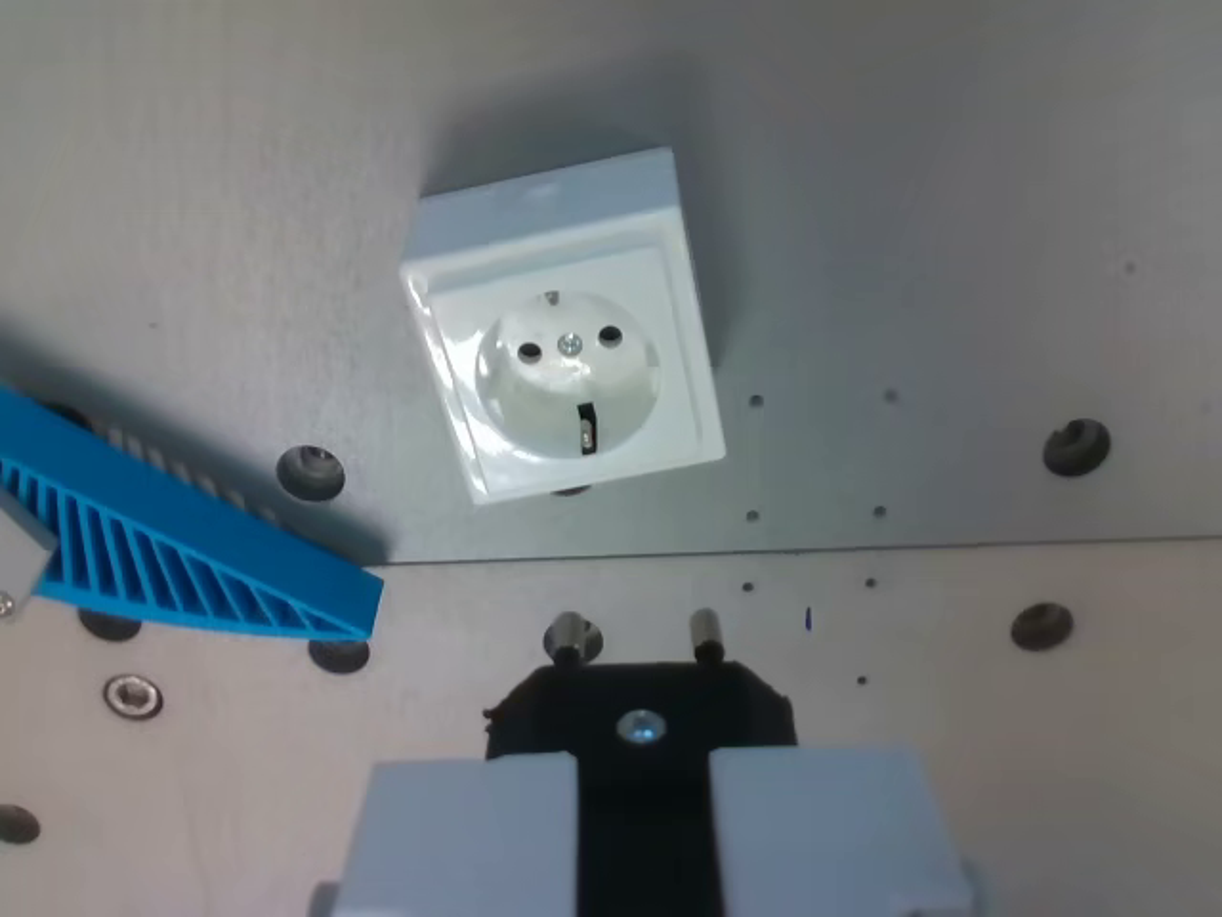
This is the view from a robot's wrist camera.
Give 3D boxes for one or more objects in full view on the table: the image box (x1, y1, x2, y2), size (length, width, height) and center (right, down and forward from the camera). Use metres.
1. white power socket: [401, 149, 726, 502]; [0.058, 0.057, 0.050]; [-0.009, -0.032, 0.262] m

